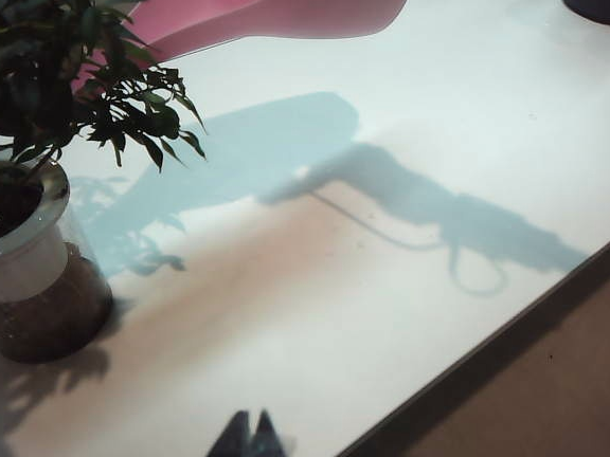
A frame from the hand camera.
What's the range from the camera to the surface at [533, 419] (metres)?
Close to 1.097 m.
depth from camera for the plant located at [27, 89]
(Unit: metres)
0.214 m.
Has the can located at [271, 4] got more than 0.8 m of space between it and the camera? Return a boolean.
False
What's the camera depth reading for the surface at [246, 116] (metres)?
0.610 m.
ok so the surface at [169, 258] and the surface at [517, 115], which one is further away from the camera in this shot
The surface at [517, 115], by depth.
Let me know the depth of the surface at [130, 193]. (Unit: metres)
The depth is 0.515 m.
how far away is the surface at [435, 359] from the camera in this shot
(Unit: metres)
Somewhere near 0.399 m.
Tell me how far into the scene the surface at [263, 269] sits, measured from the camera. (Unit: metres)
Depth: 0.454 m.
